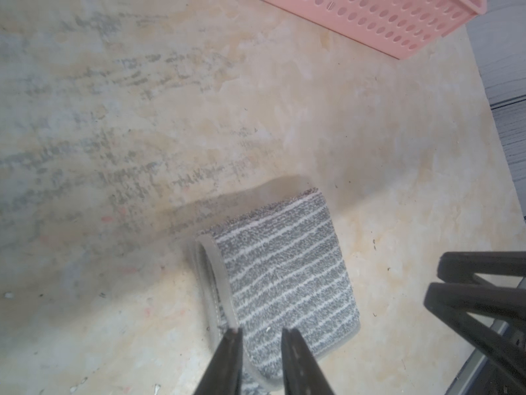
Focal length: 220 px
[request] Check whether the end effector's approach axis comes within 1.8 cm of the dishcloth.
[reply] No.
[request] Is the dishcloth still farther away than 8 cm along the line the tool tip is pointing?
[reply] No.
